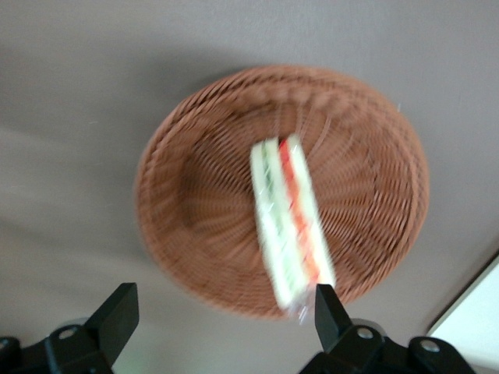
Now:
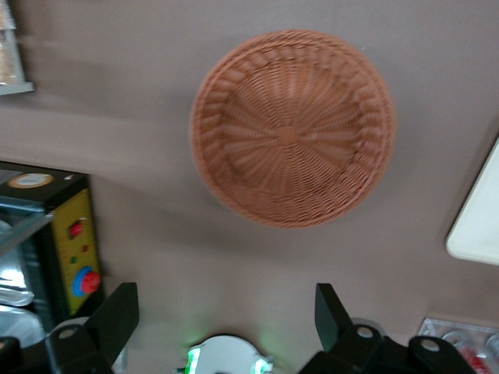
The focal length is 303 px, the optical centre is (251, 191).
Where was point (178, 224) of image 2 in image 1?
[100, 284]
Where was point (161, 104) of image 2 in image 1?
[93, 124]
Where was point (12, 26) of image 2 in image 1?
out of view
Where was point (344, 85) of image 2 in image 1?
[365, 151]
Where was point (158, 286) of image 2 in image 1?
hidden
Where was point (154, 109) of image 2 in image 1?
[81, 130]
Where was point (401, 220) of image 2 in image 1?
[385, 308]
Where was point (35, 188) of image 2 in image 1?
out of view
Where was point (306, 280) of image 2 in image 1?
[261, 359]
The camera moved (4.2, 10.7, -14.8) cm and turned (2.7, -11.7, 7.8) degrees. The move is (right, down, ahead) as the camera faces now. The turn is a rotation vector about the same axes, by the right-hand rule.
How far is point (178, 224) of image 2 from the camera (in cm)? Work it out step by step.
Same point in image 1: (100, 284)
Lens distortion: small
Corrected for the turn = (100, 284) rotated by (-2.7, 11.7, -7.8) degrees = (183, 307)
Parallax in y = 307 - 224 = 83 px
Pixels from centre = 307 - 191 = 116 px
Depth = (focal length · move down - pixels from centre · move ahead) / parallax = (303 · 10.7 - 116 · (-14.8)) / 83 = (3242.1 - (-1716.8)) / 83 = 4958.9 / 83 = 59.7 cm
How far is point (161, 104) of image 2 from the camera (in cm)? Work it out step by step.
Same point in image 1: (93, 124)
Lens distortion: small
Corrected for the turn = (93, 124) rotated by (-2.7, 11.7, -7.8) degrees = (160, 160)
Parallax in y = 160 - 104 = 56 px
Pixels from centre = 160 - 191 = -31 px
Depth = (focal length · move down - pixels from centre · move ahead) / parallax = (303 · 10.7 - (-31) · (-14.8)) / 56 = (3242.1 - 458.8) / 56 = 2783.3 / 56 = 49.7 cm
